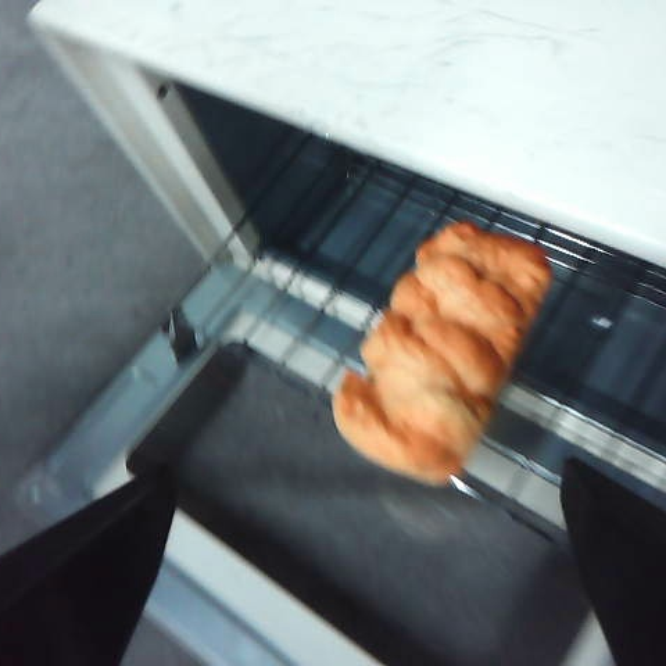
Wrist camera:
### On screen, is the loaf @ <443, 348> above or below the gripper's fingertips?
Above

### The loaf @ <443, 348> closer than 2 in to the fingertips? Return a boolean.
False

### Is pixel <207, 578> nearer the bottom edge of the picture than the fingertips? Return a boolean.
True

